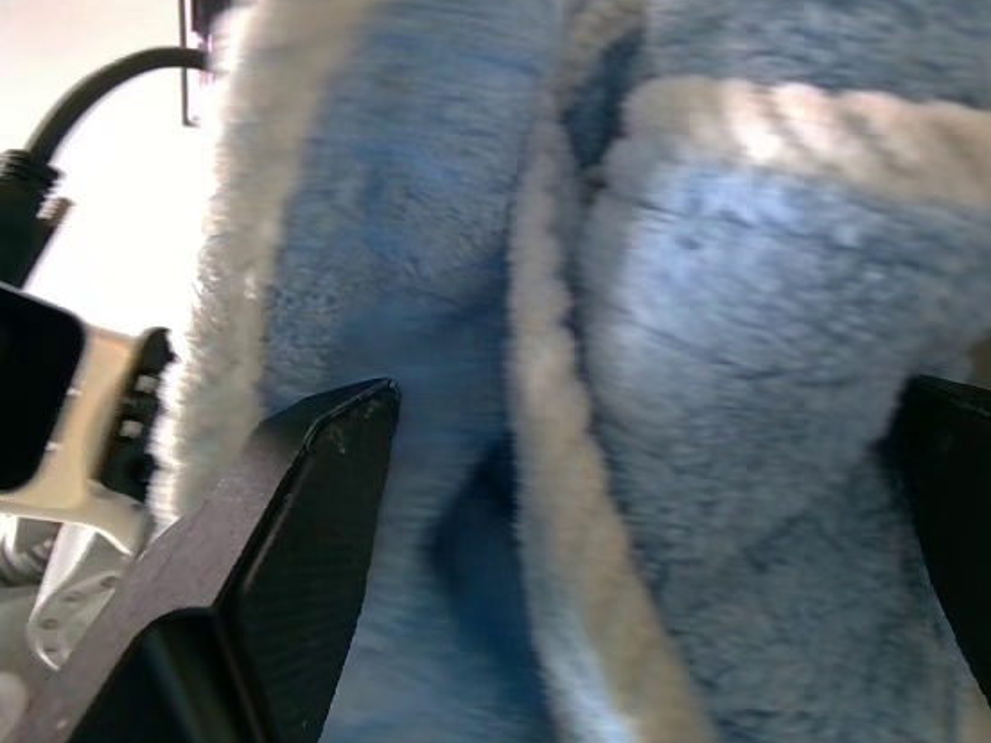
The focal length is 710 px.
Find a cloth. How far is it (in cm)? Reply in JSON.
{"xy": [652, 187], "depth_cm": 7.7}
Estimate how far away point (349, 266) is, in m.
0.10
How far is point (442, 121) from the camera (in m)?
0.10
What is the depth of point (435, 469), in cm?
10.0
